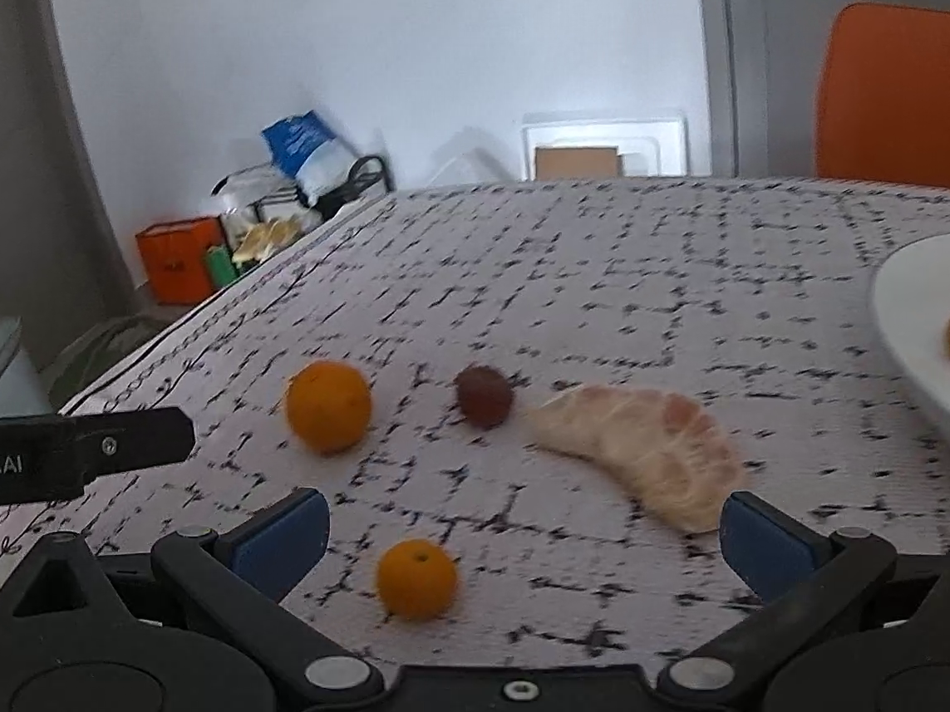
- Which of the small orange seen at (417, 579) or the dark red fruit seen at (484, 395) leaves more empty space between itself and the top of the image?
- the small orange
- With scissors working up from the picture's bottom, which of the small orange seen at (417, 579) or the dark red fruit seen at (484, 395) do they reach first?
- the small orange
